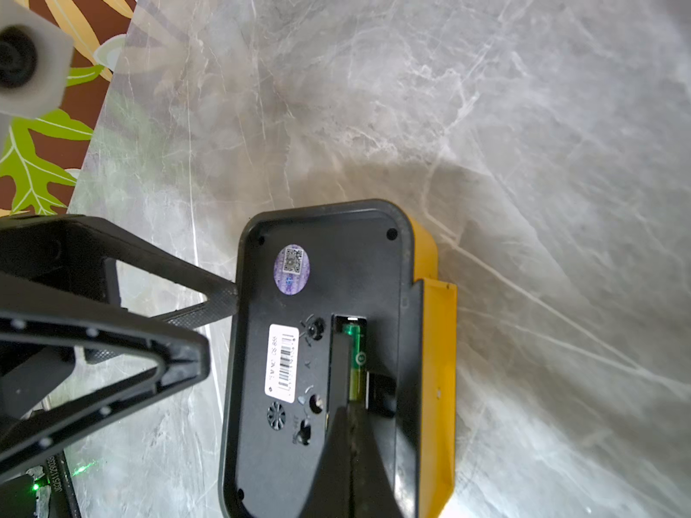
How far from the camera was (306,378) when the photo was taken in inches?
5.26

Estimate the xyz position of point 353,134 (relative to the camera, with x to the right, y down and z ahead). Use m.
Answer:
(0.005, -0.071, 0.179)

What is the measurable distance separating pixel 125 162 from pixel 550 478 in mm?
447

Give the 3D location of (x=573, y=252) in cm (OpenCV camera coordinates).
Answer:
(9.2, -0.2, 11.7)

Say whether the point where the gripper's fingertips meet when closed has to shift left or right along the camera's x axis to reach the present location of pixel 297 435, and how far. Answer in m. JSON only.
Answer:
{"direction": "left", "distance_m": 0.023}

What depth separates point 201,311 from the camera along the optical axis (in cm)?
14.6

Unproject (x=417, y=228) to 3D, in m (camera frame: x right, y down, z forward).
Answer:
(0.030, -0.012, 0.119)

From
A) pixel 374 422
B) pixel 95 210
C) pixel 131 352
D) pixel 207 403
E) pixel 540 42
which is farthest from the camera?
pixel 95 210

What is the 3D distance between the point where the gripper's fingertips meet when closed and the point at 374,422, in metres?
0.02

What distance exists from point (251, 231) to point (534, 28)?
0.538 ft

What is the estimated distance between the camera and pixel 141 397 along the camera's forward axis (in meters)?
0.10

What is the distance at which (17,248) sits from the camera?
11.0 cm

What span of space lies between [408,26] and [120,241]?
7.30 inches

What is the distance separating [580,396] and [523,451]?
31mm

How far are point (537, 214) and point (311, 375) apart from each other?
11.9cm

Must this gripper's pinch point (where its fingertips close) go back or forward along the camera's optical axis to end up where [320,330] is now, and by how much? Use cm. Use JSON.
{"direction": "forward", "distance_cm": 3.6}

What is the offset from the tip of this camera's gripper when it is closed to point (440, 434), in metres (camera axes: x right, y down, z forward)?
(0.036, 0.013, 0.018)

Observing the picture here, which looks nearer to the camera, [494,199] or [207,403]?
[494,199]

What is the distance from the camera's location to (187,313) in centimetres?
14.6

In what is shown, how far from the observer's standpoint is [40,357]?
0.12m

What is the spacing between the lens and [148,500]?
24.8 centimetres

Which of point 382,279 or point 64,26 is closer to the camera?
point 382,279

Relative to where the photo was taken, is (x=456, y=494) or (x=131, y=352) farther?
(x=456, y=494)

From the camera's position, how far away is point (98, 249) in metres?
0.13

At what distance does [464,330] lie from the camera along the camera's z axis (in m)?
0.14

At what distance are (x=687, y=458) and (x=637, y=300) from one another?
0.05 m

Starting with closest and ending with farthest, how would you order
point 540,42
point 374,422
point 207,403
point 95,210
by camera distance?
point 374,422
point 540,42
point 207,403
point 95,210
